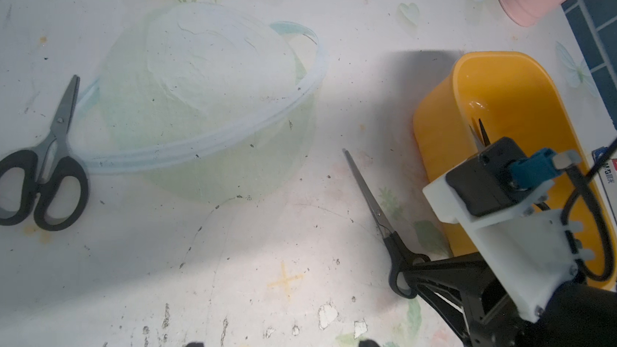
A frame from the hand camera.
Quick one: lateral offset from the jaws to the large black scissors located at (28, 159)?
Something like 17.9 centimeters left.
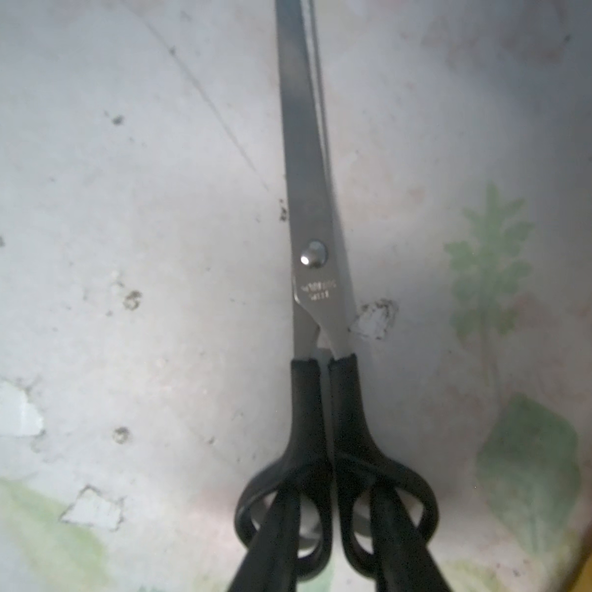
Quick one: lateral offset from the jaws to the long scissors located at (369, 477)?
Something like 1.1 centimeters right.
